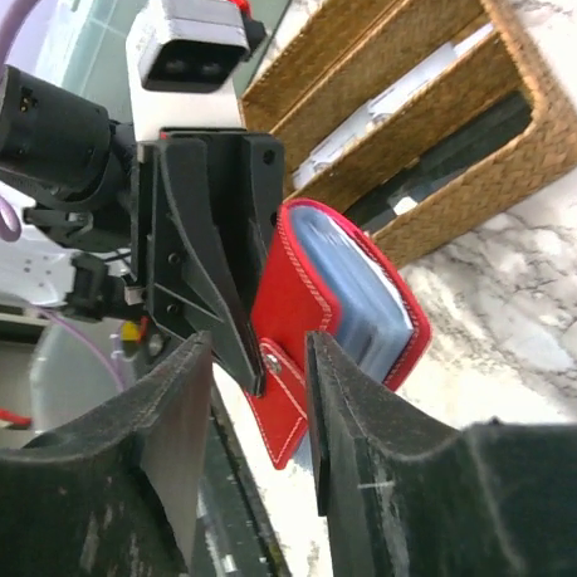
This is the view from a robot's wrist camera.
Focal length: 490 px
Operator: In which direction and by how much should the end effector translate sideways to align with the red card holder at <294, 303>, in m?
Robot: 0.011 meters to the right.
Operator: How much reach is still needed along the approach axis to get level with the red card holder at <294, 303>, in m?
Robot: 0.027 meters.
